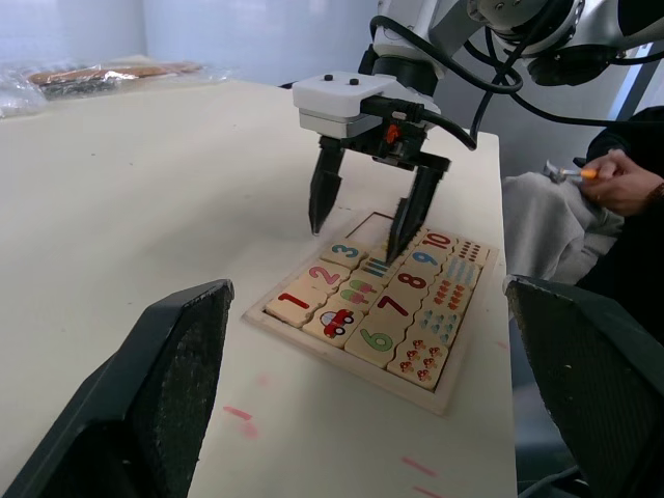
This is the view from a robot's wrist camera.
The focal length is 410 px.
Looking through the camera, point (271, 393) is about two hundred seven millimetres away.
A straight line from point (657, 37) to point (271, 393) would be three hundred eighty millimetres long.
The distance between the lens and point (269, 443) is one hundred eighty-three millimetres.
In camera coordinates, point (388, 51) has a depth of two hundred eighty millimetres.
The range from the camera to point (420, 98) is two hundred seventy-five millimetres.
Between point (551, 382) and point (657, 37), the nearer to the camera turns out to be point (551, 382).
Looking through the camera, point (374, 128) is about two hundred seventy millimetres away.
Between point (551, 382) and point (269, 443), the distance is one hundred thirty-nine millimetres.
